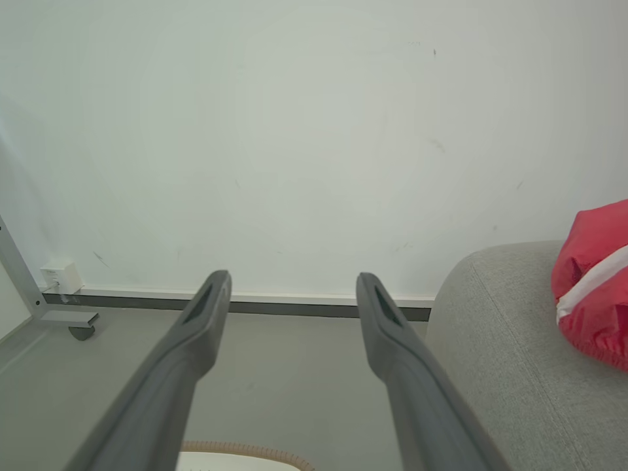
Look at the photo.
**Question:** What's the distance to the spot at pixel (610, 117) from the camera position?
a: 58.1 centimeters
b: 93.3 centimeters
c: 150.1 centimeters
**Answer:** a

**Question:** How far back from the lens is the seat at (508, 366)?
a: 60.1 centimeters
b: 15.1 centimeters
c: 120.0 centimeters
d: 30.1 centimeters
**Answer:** d

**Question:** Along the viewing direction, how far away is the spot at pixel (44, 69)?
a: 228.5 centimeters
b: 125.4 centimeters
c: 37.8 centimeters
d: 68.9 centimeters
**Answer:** d

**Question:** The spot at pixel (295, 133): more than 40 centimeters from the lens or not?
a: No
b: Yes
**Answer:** b

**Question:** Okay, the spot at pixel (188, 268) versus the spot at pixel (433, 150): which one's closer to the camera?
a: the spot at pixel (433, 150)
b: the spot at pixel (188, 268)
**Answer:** a

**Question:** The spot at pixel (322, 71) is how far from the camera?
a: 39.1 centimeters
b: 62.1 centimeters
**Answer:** b

